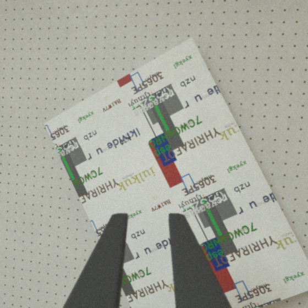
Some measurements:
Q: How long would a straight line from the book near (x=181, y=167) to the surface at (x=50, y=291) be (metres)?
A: 0.176 m or so.
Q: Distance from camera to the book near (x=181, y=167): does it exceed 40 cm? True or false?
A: false
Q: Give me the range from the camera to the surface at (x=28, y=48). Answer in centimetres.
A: Estimated at 24.7 cm.
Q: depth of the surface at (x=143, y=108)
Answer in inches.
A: The surface at (x=143, y=108) sits about 8.2 in away.
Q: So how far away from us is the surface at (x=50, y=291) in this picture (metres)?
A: I'd say 0.250 m.
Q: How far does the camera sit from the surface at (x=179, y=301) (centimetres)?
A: Estimated at 8.2 cm.
